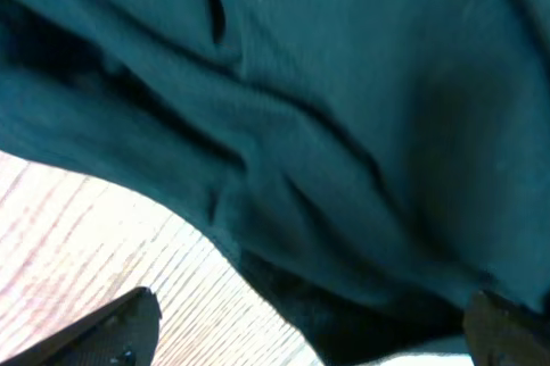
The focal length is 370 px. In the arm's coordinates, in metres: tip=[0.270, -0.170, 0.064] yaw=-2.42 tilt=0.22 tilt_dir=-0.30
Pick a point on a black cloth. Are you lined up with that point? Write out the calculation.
Black cloth: at (401, 127)
Where the gripper would land: (329, 219)
Offset right in the image ≈ 0.027 m
Offset up in the image ≈ 0.040 m
Image right, in the arm's axes = (cos(yaw), sin(yaw)) = (cos(-2.42), sin(-2.42)) = (-0.751, -0.661)
Image up, in the arm's axes = (-sin(yaw), cos(yaw)) = (0.661, -0.751)
Move = offset right × image right + offset up × image up = 0.027 × (-0.751, -0.661) + 0.040 × (0.661, -0.751) = (0.006, -0.048) m
Goal = tip + move = (0.270, -0.170) + (0.006, -0.048) = (0.276, -0.218) m
Distance to move = √(0.006² + (-0.048)²) = 0.048 m
Lined up (within 0.02 m)? 0.048 ≥ 0.02, so no
